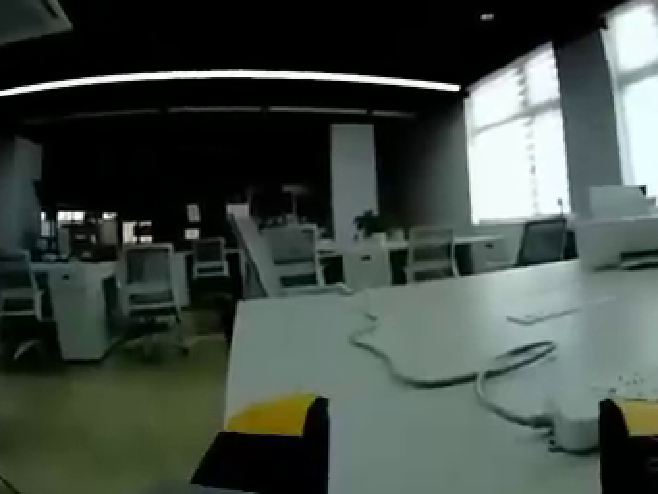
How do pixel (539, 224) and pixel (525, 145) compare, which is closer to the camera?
pixel (539, 224)

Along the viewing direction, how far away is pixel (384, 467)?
0.26 metres

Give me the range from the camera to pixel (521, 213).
3.84 metres

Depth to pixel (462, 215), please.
4.85 metres

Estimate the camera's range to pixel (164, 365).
2.87 metres

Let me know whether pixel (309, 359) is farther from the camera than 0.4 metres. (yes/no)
yes

